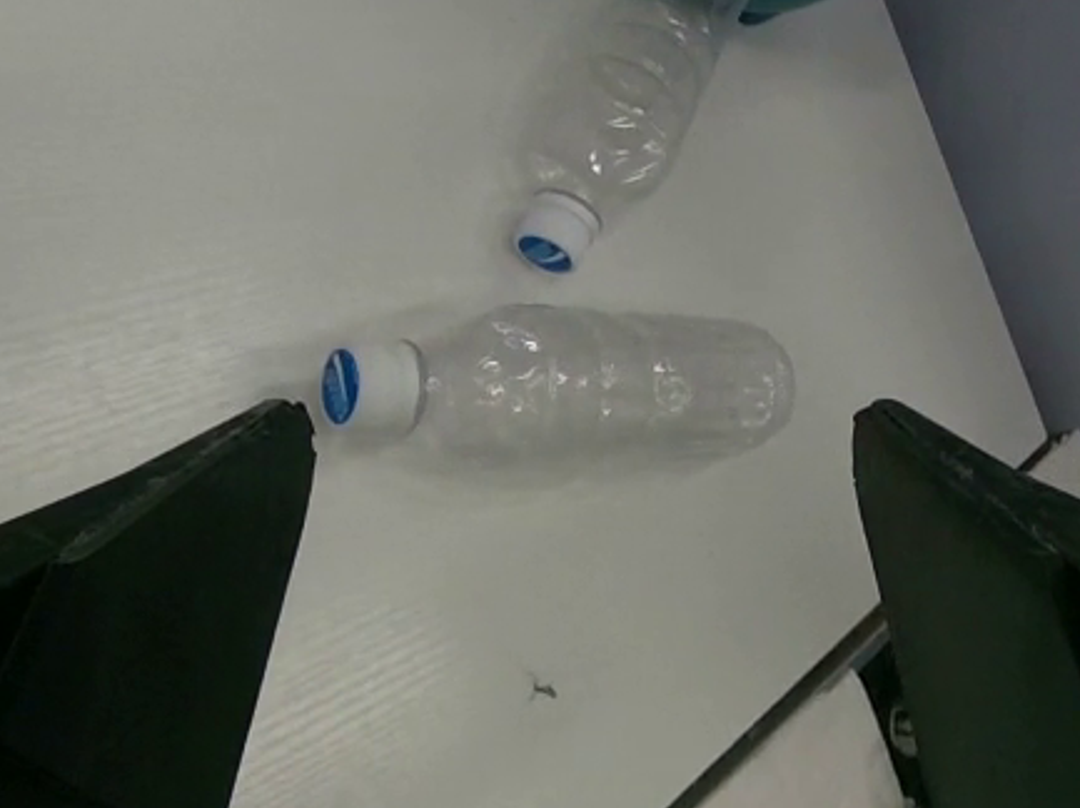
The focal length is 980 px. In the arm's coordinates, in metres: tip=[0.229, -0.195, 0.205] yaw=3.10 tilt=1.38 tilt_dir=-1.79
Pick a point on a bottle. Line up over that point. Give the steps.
Bottle: pixel (622, 105)
Going straight down, the gripper lands at: (138, 567)
Gap right in the picture ≈ 0.147 m
Gap up in the picture ≈ 0.206 m
Picture right, in the arm's axes = (cos(yaw), sin(yaw)) = (cos(3.10), sin(3.10)) = (-0.999, 0.042)
Picture up, in the arm's axes = (-sin(yaw), cos(yaw)) = (-0.042, -0.999)
Move = gap right × picture right + gap up × picture up = 0.147 × (-0.999, 0.042) + 0.206 × (-0.042, -0.999) = (-0.156, -0.200) m
New position = tip + move = (0.229, -0.195) + (-0.156, -0.200) = (0.073, -0.395) m
Distance to move = √((-0.156)² + (-0.200)²) = 0.254 m
Already lined up (within 0.02 m)? 0.254 ≥ 0.02, so no
